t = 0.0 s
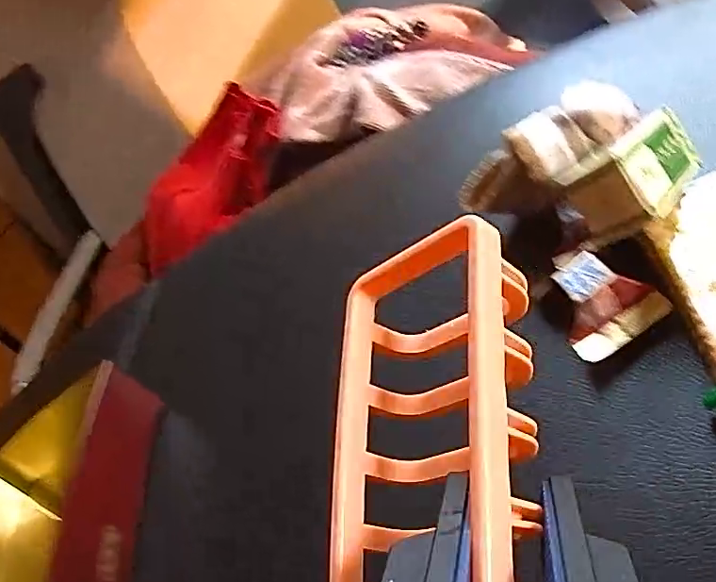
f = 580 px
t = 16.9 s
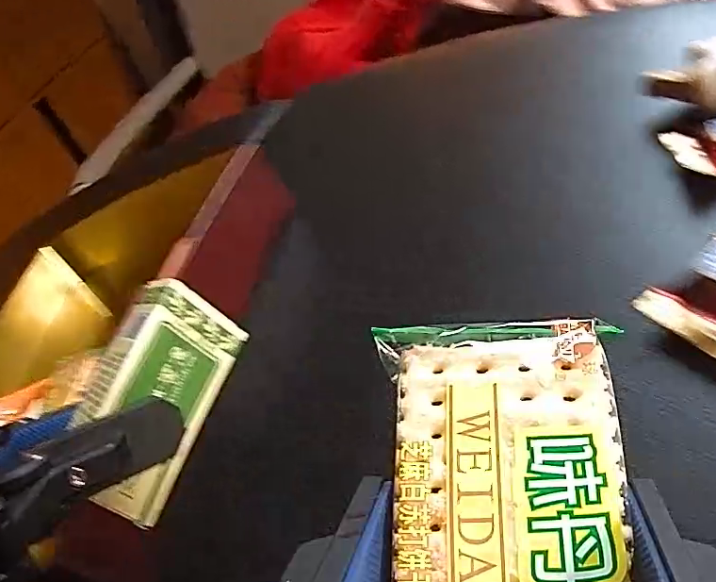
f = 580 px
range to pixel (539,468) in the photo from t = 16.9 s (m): 0.11
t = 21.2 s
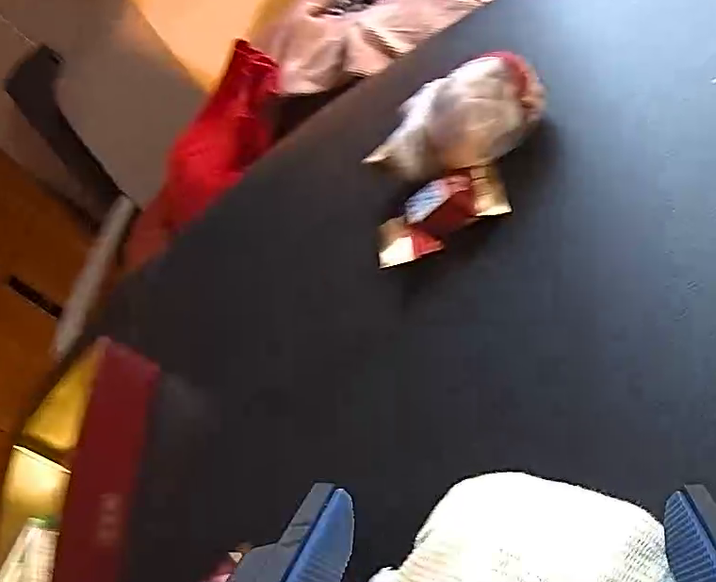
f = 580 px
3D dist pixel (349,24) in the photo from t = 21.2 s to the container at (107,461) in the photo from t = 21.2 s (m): 0.49
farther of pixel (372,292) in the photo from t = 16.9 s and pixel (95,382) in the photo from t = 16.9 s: pixel (372,292) in the photo from t = 16.9 s
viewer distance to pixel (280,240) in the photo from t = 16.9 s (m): 0.37
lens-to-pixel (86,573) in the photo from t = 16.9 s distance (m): 0.26
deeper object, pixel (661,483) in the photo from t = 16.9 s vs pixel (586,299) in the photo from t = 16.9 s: pixel (586,299) in the photo from t = 16.9 s
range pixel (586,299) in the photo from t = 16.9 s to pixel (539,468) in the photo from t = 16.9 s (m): 0.13
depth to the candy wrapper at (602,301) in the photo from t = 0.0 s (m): 0.21
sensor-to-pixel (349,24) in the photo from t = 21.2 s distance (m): 0.59
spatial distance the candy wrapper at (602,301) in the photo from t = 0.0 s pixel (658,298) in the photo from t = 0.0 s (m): 0.02
